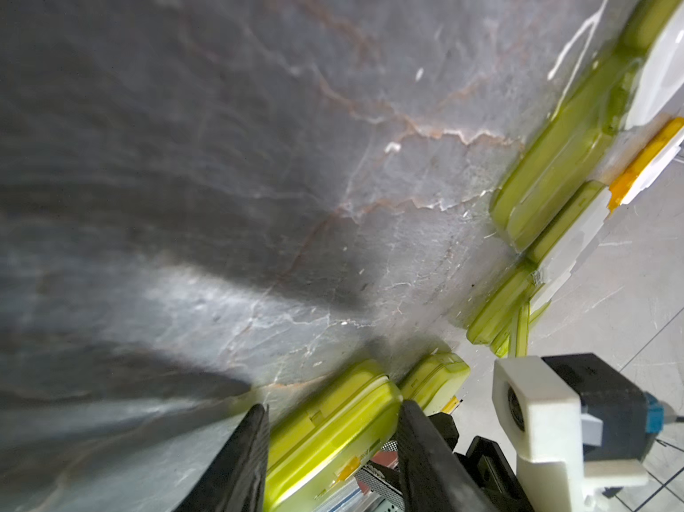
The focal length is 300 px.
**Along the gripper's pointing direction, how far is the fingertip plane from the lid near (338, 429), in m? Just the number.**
0.009

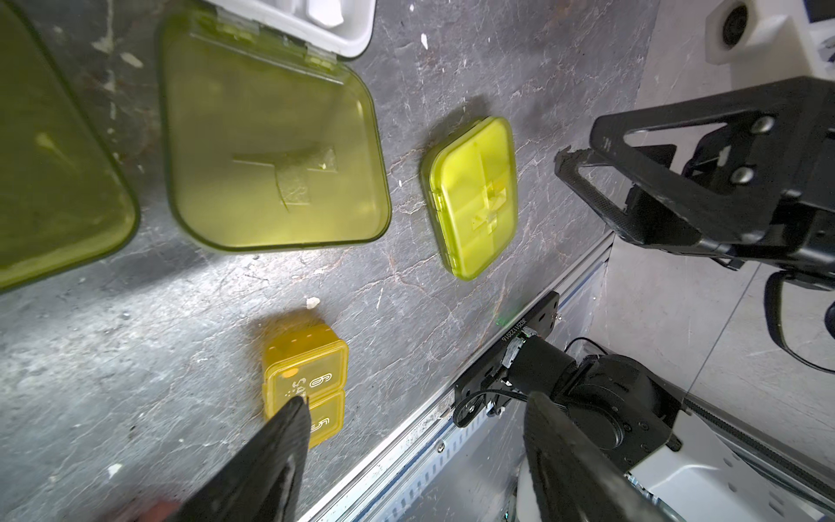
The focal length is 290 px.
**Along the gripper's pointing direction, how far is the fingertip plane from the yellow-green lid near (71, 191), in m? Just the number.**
0.022

